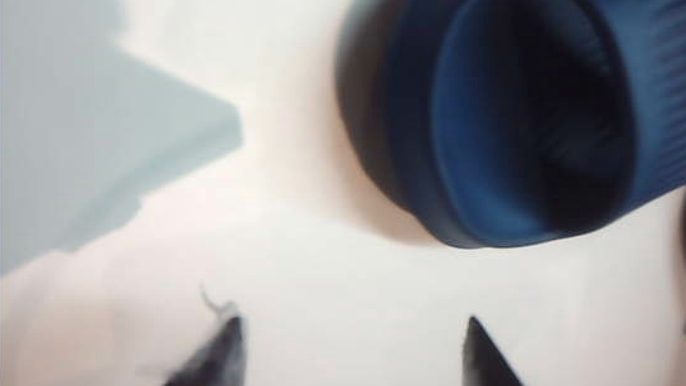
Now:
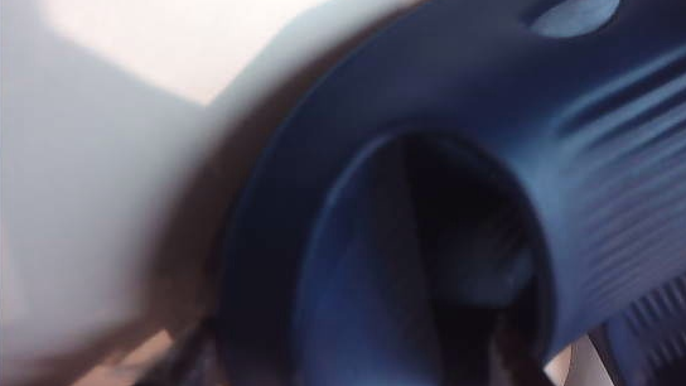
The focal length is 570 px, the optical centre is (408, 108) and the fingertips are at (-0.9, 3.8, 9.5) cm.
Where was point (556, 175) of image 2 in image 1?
[630, 7]
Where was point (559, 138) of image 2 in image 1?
out of view
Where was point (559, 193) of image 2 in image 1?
[632, 21]
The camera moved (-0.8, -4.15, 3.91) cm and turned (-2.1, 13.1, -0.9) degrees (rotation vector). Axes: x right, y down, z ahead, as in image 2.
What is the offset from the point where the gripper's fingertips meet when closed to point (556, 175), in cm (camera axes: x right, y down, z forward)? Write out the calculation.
Same point in image 1: (630, 7)
Lens distortion: small
With the camera's turn undone = (630, 7) rotated by (2.1, -13.1, 0.9) degrees = (493, -6)
Shift in y = -6 − 175 = -181 px
Pixels from centre = -6 − 108 = -114 px
Depth = (focal length × move down − pixels from centre × move ahead) / shift = (570 × (-4.15) − (-114) × 3.91) / (-181) = (-2365.5 − (-445.74)) / (-181) = -1919.76 / (-181) = 10.6 cm
Right of the camera = (x − centre x) × depth / focal length = (556 − 408) × 10.6 / 570 = 2.8 cm
Down from the camera = (y − centre y) × depth / focal length = (175 − 108) × 10.6 / 570 = 1.2 cm
From the fingertips = (right, down, depth) − fingertips = (2.8, 1.2, 10.6) − (-0.9, 3.8, 9.5) = (3.7, -2.6, 1.1) cm
Between the fingers? no
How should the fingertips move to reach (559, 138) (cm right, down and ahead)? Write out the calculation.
Same point in image 1: out of view, so can't triangulate
Estimated depth ≈ 10.8 cm
Right of the camera = (x − centre x) × depth / focal length = (559 − 408) × 10.8 / 570 = 2.9 cm
Down from the camera = (y − centre y) × depth / focal length = (138 − 108) × 10.8 / 570 = 0.6 cm
From the fingertips = (right, down, depth) − fingertips = (2.9, 0.6, 10.8) − (-0.9, 3.8, 9.5) = (3.8, -3.2, 1.3) cm
Between the fingers? no
